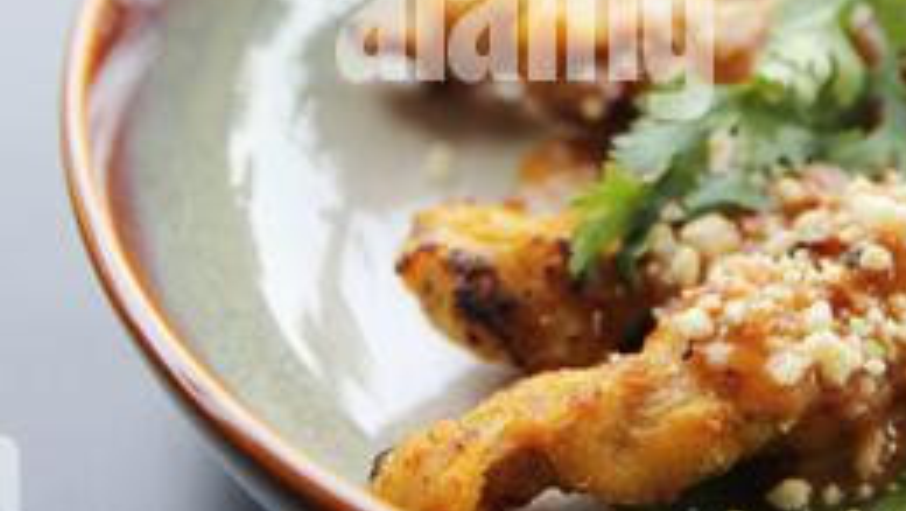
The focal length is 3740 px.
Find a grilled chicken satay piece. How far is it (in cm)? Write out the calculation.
Pixel: (575, 33)
Edge pixels: (376, 29), (760, 36)
Span in pixels = √((760 − 376)² + (36 − 29)²) = 384 px
Physical span ≈ 6.2 cm
Distance = focal length × physical span ÷ span in pixels = 3740 × 6.2 ÷ 384 = 60.4 cm
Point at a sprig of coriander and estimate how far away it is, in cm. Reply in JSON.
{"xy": [806, 89], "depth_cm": 57.6}
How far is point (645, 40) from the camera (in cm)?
59.9
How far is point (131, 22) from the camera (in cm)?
59.8
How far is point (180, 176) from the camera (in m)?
0.58
